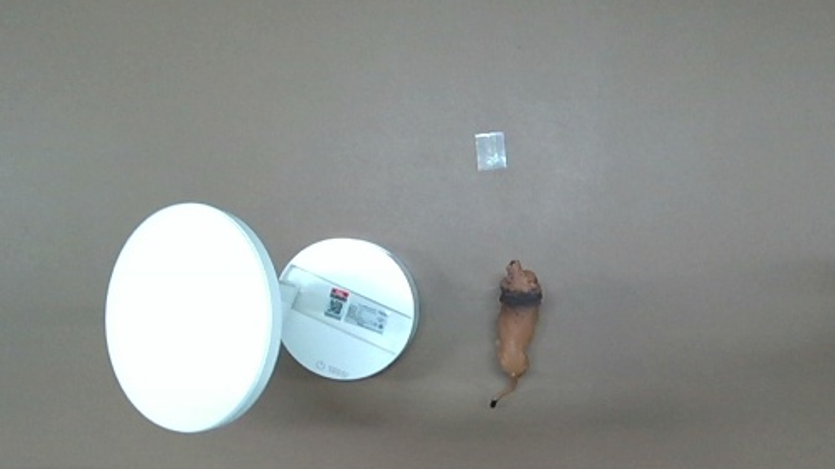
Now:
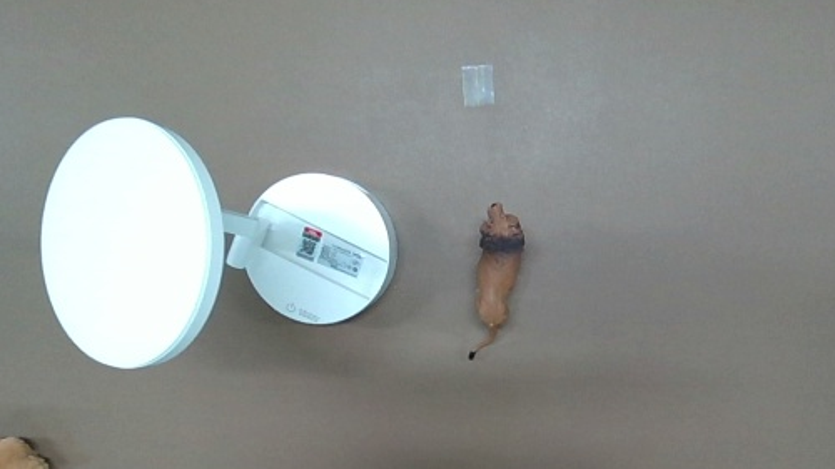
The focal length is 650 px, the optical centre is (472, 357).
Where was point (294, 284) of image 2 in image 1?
[323, 342]
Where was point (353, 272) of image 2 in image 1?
[379, 329]
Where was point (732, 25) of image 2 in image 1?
[723, 90]
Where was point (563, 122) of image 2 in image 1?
[572, 182]
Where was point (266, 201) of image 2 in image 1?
[295, 265]
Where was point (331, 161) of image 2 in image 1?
[355, 225]
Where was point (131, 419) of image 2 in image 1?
out of view
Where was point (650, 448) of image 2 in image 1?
out of view
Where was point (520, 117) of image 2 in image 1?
[531, 179]
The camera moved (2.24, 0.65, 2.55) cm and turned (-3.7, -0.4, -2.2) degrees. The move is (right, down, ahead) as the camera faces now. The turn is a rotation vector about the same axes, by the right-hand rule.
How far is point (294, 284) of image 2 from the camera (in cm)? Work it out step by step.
Match in image 1: (323, 342)
Lens distortion: small
Corrected for the turn = (323, 342) rotated by (3.7, 0.4, 2.2) degrees = (329, 294)
Parallax in x = 329 - 294 = 35 px
Pixels from centre = 329 - 472 = -143 px
Depth = (focal length * move right - pixels from centre * move ahead) / parallax = (650 * 2.24 - (-143) * 2.55) / 35 = (1456 - (-364.65)) / 35 = 1820.65 / 35 = 52.0 cm
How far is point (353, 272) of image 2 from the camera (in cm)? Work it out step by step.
Match in image 1: (379, 329)
Lens distortion: small
Corrected for the turn = (379, 329) rotated by (3.7, 0.4, 2.2) degrees = (385, 283)
Parallax in x = 385 - 353 = 32 px
Pixels from centre = 385 - 472 = -87 px
Depth = (focal length * move right - pixels from centre * move ahead) / parallax = (650 * 2.24 - (-87) * 2.55) / 32 = (1456 - (-221.85)) / 32 = 1677.85 / 32 = 52.4 cm
